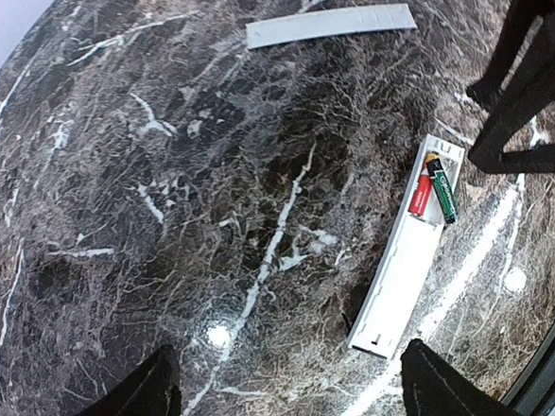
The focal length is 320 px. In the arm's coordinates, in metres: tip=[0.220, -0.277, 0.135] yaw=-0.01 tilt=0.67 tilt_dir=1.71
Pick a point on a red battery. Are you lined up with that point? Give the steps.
Red battery: pixel (421, 196)
Spot straight below the gripper: (311, 311)
Gap right in the picture ≈ 0.075 m
Gap up in the picture ≈ 0.073 m
Picture right, in the arm's axes = (cos(yaw), sin(yaw)) = (cos(-0.01), sin(-0.01)) = (1.000, -0.010)
Picture up, in the arm's axes = (-sin(yaw), cos(yaw)) = (0.010, 1.000)
Move = gap right * picture right + gap up * picture up = 0.075 * (1.000, -0.010) + 0.073 * (0.010, 1.000) = (0.076, 0.072) m
Target = tip + move = (0.220, -0.277) + (0.076, 0.072) = (0.296, -0.205) m
Distance to move = sqrt(0.076^2 + 0.072^2) = 0.105 m
Lined up (within 0.02 m)? 0.105 >= 0.02, so no
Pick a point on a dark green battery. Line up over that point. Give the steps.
Dark green battery: pixel (442, 186)
Spot straight below the gripper: (311, 311)
Gap right in the picture ≈ 0.086 m
Gap up in the picture ≈ 0.076 m
Picture right, in the arm's axes = (cos(yaw), sin(yaw)) = (cos(-0.01), sin(-0.01)) = (1.000, -0.010)
Picture up, in the arm's axes = (-sin(yaw), cos(yaw)) = (0.010, 1.000)
Move = gap right * picture right + gap up * picture up = 0.086 * (1.000, -0.010) + 0.076 * (0.010, 1.000) = (0.087, 0.075) m
Target = tip + move = (0.220, -0.277) + (0.087, 0.075) = (0.307, -0.202) m
Distance to move = sqrt(0.087^2 + 0.075^2) = 0.115 m
Lined up already (within 0.02 m)? 0.115 >= 0.02, so no
